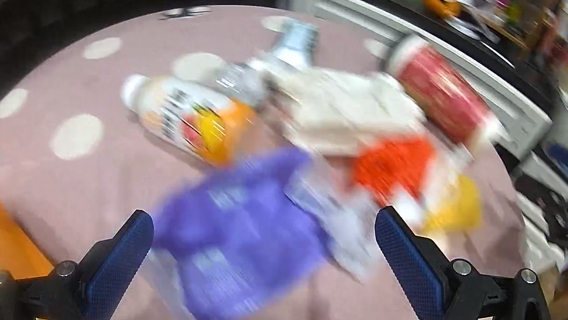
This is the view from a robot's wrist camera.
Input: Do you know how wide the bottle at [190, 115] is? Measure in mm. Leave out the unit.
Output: 58
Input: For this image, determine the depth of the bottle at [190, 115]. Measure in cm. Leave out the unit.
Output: 22.4
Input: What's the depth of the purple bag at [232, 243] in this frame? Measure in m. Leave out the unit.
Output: 0.188
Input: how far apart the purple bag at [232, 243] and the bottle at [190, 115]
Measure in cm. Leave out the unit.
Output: 10.8
